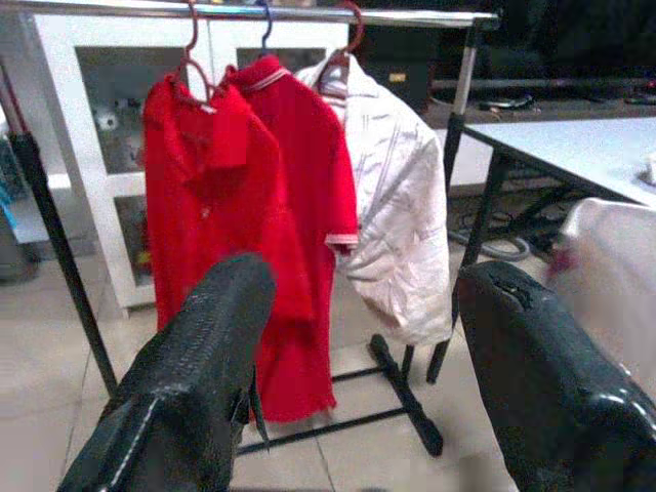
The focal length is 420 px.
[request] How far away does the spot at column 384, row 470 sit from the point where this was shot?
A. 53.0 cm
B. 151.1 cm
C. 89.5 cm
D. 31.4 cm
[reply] C.
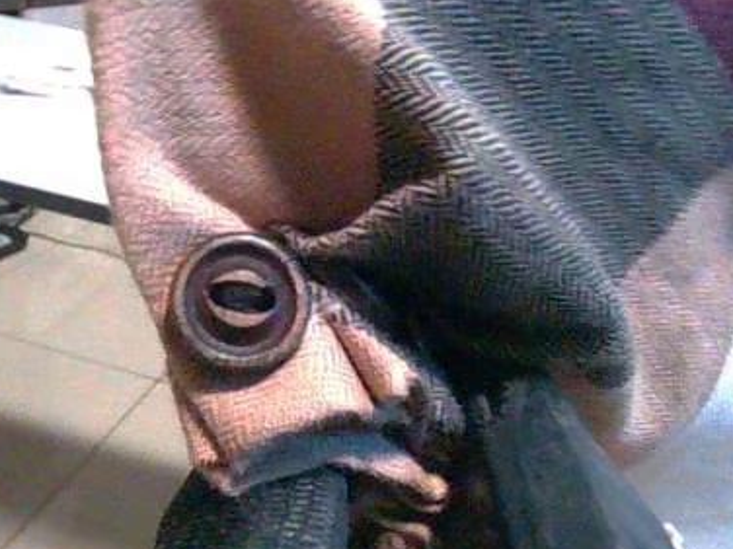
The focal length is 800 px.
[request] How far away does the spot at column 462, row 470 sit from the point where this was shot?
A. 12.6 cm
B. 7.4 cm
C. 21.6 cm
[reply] B.
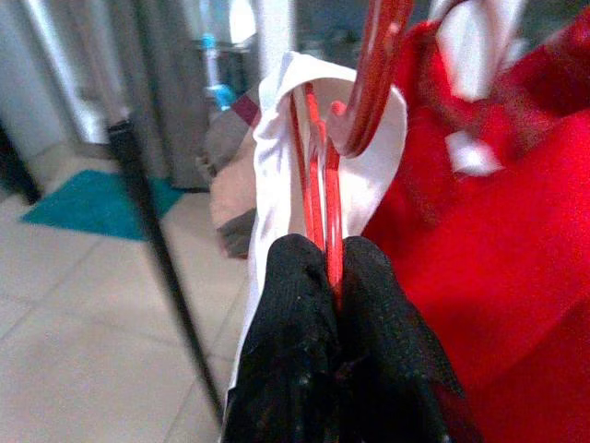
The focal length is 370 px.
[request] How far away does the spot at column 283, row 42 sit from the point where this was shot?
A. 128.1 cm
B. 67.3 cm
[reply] B.
